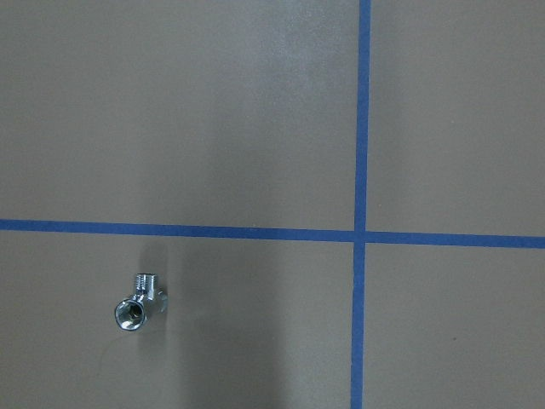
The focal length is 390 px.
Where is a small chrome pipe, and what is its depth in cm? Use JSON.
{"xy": [148, 302], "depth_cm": 31.6}
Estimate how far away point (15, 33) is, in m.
0.378
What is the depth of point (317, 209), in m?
0.353
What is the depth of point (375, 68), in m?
0.357
